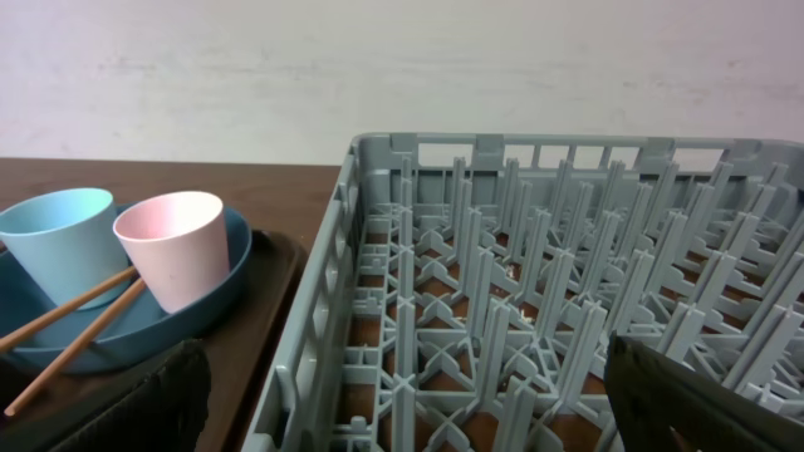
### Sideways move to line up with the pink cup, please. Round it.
6 in to the left, more or less.

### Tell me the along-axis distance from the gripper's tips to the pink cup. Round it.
7 in ahead.

